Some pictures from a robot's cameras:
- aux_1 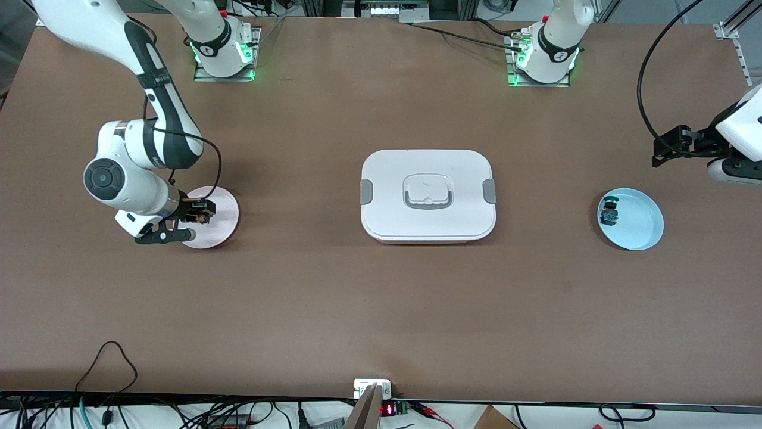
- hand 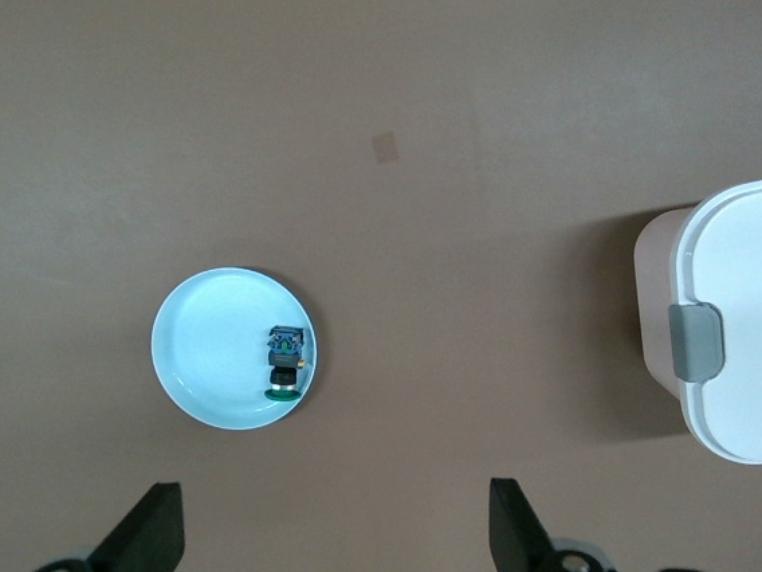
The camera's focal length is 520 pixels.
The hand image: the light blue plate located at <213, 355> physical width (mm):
186
